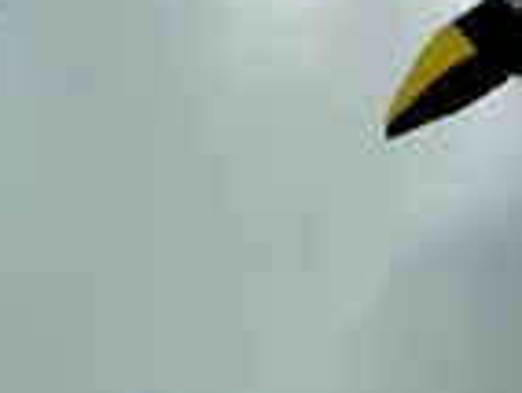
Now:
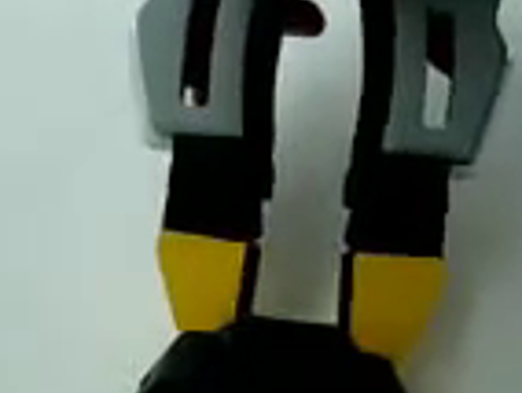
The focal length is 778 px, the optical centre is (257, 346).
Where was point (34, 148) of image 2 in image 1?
[168, 261]
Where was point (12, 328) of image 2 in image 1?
out of view
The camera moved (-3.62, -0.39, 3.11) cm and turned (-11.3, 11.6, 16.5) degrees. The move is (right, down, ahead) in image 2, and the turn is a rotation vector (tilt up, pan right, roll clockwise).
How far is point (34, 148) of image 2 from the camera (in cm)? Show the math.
Match in image 1: (168, 261)
Lens distortion: too large to triangulate
Depth ≈ 25.8 cm
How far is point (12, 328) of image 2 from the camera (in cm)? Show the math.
Match in image 1: out of view, so can't triangulate
Depth ≈ 21.6 cm
